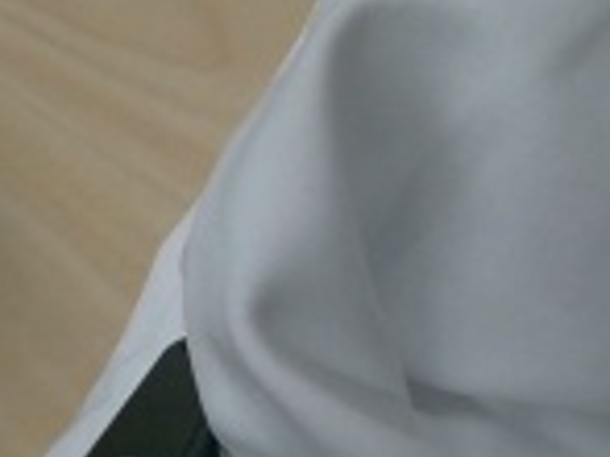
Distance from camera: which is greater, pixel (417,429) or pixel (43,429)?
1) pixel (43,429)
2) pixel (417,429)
1)
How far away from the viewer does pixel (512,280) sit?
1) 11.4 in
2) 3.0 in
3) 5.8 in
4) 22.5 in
2)
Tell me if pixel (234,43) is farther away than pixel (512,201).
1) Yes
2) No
1)
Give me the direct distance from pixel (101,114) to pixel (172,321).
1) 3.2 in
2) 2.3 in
2)
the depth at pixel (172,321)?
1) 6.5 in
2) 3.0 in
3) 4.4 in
1)
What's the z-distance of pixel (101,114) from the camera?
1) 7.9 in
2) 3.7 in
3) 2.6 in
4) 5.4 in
1)
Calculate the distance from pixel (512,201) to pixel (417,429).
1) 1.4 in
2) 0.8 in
2)
